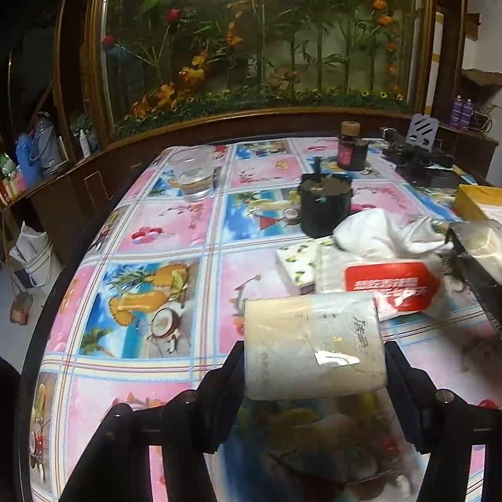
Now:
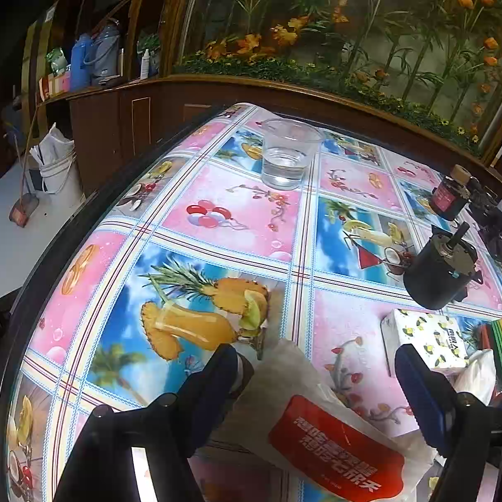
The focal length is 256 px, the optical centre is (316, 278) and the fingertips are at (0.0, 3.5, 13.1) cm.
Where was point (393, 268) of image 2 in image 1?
[291, 221]
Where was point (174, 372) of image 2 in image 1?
[130, 332]
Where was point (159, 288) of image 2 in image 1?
[119, 287]
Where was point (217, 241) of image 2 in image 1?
[153, 249]
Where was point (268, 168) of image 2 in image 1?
[185, 189]
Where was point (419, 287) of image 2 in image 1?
[309, 225]
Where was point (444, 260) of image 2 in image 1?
[312, 193]
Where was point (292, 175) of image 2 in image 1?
[203, 187]
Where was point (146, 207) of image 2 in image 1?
[105, 244]
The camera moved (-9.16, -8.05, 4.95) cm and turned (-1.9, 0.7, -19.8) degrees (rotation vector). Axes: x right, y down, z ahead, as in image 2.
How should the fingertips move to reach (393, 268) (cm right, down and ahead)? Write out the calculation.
Match in image 1: (291, 221)
Lens distortion: small
Corrected for the turn = (291, 221) rotated by (1.9, -0.7, 19.8) degrees = (310, 206)
Disparity in x = 310 - 393 = -83 px
Pixels from centre = 310 - 316 = -6 px
Depth = (focal length × move right - pixels from centre × move ahead) / disparity = (256 × (-9.16) - (-6) × 4.95) / (-83) = (-2344.96 - (-29.7)) / (-83) = -2315.26 / (-83) = 27.9 cm
Right of the camera ≈ 8.7 cm
Down from the camera ≈ -1.1 cm
From the fingertips = (right, down, depth) - fingertips = (8.7, -1.1, 27.9) - (0.0, 3.5, 13.1) = (8.7, -4.6, 14.8) cm
Would closing now pinch that exact spot? no
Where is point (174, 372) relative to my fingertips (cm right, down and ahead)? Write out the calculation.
Match in image 1: (130, 332)
Lens distortion: too large to triangulate
Depth by eye ≈ 14.0 cm
Right of the camera ≈ -9.3 cm
Down from the camera ≈ 6.2 cm
From the fingertips = (right, down, depth) - fingertips = (-9.3, 6.2, 14.0) - (0.0, 3.5, 13.1) = (-9.3, 2.7, 0.9) cm
Would closing now pinch that exact spot? no
